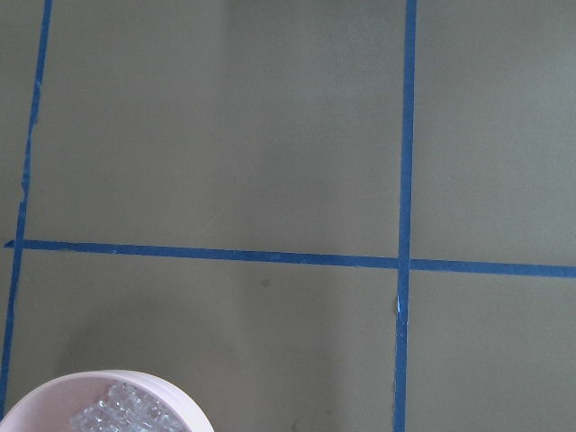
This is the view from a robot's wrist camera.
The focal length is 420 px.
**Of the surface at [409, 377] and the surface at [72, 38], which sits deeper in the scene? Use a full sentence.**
In this photo, of the surface at [409, 377] and the surface at [72, 38], the more distant one is the surface at [72, 38].

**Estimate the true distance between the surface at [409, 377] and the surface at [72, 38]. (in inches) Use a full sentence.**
The surface at [409, 377] and the surface at [72, 38] sit about 19.8 in from each other.

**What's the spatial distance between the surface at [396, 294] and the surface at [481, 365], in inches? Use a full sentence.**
A string stretched from the surface at [396, 294] to the surface at [481, 365] would measure 3.7 in.

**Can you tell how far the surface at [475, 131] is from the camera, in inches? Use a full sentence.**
The surface at [475, 131] appears at a camera distance of 15.4 in.

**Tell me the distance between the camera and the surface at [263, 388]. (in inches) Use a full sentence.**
The camera sees the surface at [263, 388] at a depth of 15.6 in.

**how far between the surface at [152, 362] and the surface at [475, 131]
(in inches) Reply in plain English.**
Straight-line distance, the surface at [152, 362] to the surface at [475, 131]: 15.1 in.

